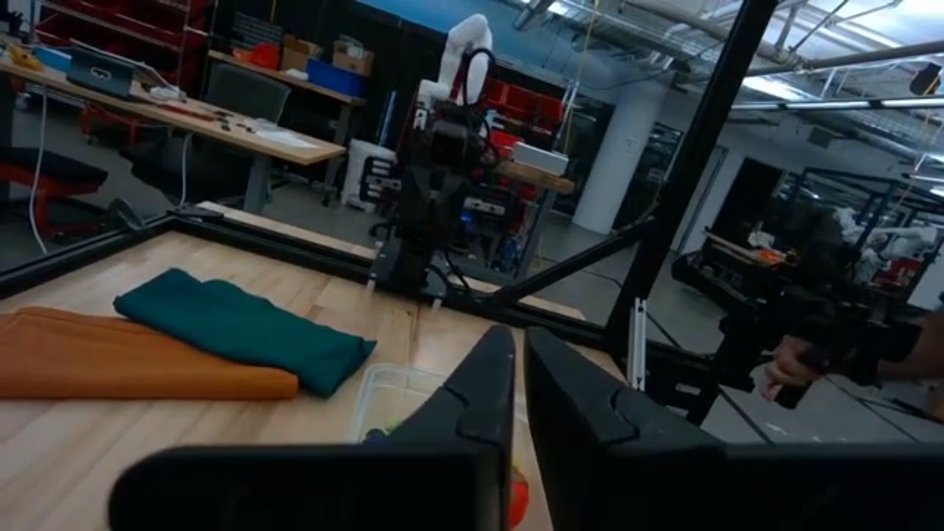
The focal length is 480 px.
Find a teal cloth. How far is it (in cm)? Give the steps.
Position in the image: (208, 314)
Opposite edges: (141, 286), (353, 371)
Size in pixels = √((353 − 141)² + (371 − 286)²) = 228 px
Real size ≈ 23.8 cm
Distance from the camera = focal length × real size / size in pixels = 480 × 23.8 / 228 = 50.1 cm
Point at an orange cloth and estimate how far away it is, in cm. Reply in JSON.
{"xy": [74, 356], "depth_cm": 39.2}
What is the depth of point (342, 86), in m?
4.00
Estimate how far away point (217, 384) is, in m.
0.42
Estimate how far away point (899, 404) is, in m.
4.10
